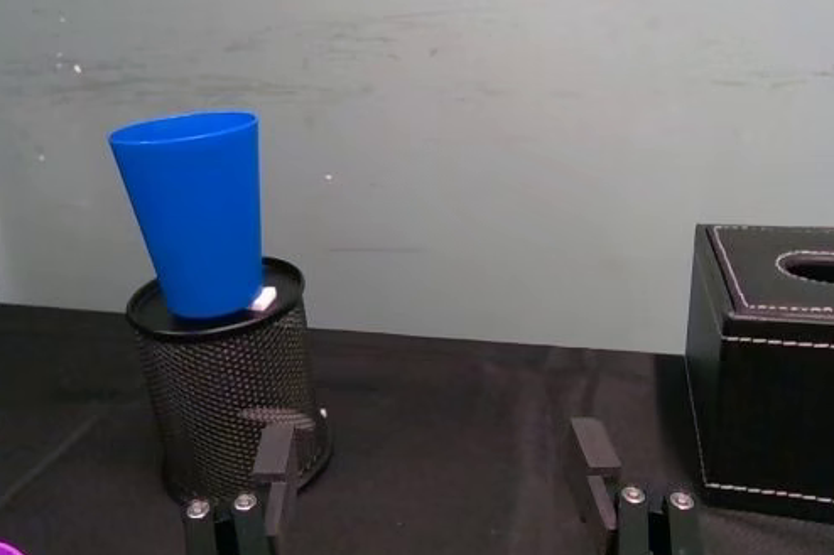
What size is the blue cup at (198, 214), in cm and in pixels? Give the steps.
Physical span ≈ 9.5 cm
Edges: (180, 115), (217, 316)
Span in the image = √((217 - 180)² + (316 - 115)²) = 204 px
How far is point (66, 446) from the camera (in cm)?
37.3
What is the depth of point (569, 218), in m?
0.72
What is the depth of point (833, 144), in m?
0.63
